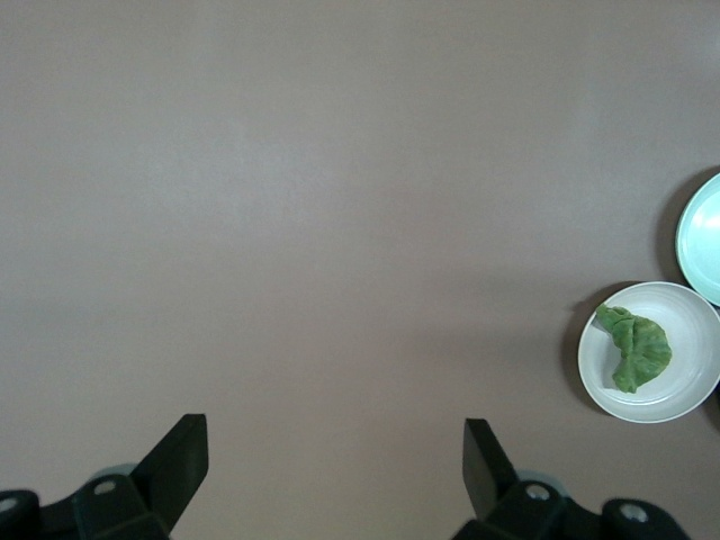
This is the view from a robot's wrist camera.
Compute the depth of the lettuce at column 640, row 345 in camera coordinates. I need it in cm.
59
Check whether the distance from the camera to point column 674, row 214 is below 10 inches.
no
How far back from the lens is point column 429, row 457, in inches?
25
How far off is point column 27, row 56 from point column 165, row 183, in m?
0.25
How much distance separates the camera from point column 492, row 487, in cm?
12
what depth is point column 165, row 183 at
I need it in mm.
609
